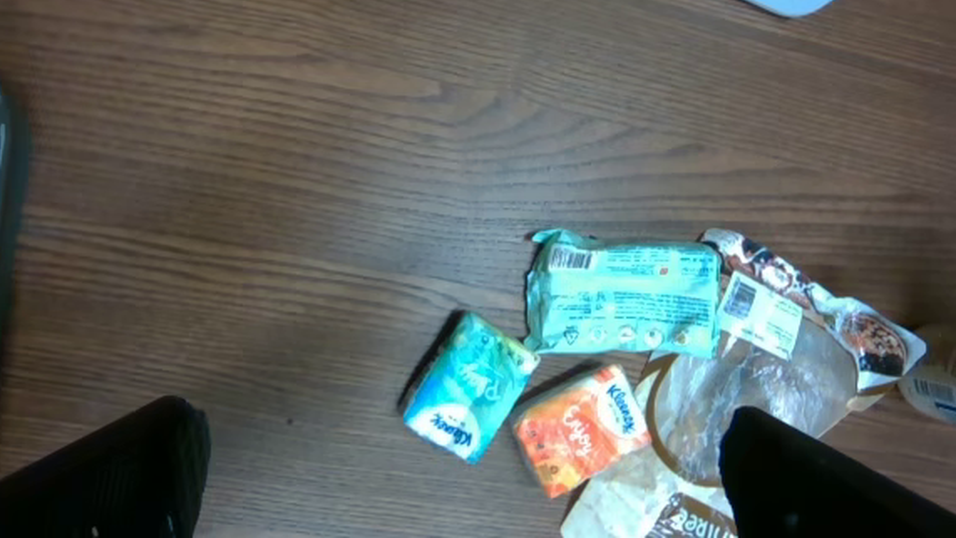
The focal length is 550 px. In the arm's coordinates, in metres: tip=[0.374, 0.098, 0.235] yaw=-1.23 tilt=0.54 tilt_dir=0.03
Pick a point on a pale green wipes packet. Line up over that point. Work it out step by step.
Pale green wipes packet: pixel (621, 297)
Going straight down, the gripper lands at: (385, 313)
Error right in the picture ≈ 0.141 m
Error up in the picture ≈ 0.011 m
Picture right, in the arm's axes = (cos(yaw), sin(yaw)) = (cos(-1.23), sin(-1.23)) = (0.334, -0.942)
Picture up, in the arm's axes = (-sin(yaw), cos(yaw)) = (0.942, 0.334)
Move = error right × picture right + error up × picture up = 0.141 × (0.334, -0.942) + 0.011 × (0.942, 0.334) = (0.057, -0.129) m
Goal = tip + move = (0.374, 0.098) + (0.057, -0.129) = (0.431, -0.031) m
Length of the move = √(0.057² + (-0.129)²) = 0.141 m
Lined up already (within 0.02 m)? 0.141 ≥ 0.02, so no
